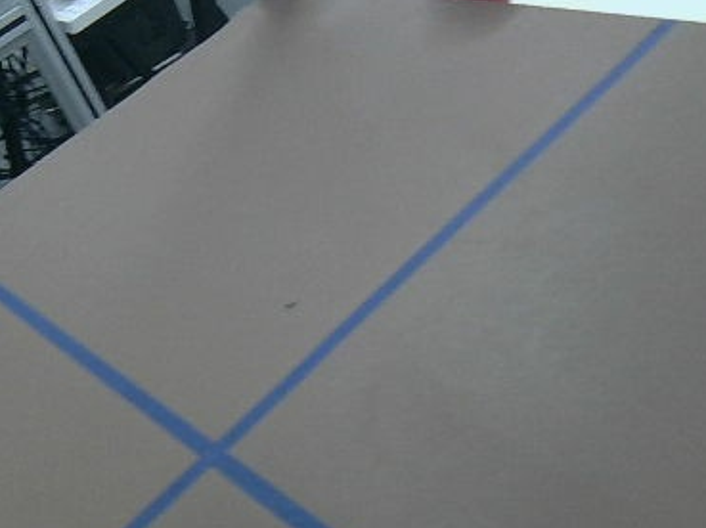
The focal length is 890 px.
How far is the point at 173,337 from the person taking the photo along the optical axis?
500 mm

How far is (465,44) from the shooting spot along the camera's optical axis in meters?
0.633

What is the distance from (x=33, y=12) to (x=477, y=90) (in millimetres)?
798

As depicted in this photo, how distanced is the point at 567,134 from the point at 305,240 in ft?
0.533

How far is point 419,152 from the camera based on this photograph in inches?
21.76

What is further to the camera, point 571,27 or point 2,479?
point 571,27

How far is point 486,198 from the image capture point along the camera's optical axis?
1.628 feet

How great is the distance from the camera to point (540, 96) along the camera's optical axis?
552mm

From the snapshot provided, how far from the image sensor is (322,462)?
39.6 cm

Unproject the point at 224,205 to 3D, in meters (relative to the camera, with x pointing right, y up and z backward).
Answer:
(-0.084, 0.038, -0.585)

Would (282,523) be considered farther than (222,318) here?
No

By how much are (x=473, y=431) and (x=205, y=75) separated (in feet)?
1.527

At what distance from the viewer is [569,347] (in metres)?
0.397

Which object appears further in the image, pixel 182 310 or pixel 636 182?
pixel 182 310

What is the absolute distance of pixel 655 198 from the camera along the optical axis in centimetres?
45.0

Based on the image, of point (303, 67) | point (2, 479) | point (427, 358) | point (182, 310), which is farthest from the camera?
point (303, 67)

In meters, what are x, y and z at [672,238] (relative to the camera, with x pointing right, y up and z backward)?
(0.151, 0.012, -0.425)

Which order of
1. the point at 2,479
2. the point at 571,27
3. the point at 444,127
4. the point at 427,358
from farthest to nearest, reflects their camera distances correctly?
the point at 571,27 → the point at 444,127 → the point at 2,479 → the point at 427,358

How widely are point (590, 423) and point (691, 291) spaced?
0.082m

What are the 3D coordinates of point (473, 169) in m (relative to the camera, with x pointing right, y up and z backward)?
(0.070, 0.055, -0.520)

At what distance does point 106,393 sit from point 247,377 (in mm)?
88

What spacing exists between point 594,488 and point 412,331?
0.128 metres

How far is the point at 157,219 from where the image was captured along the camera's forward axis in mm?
601
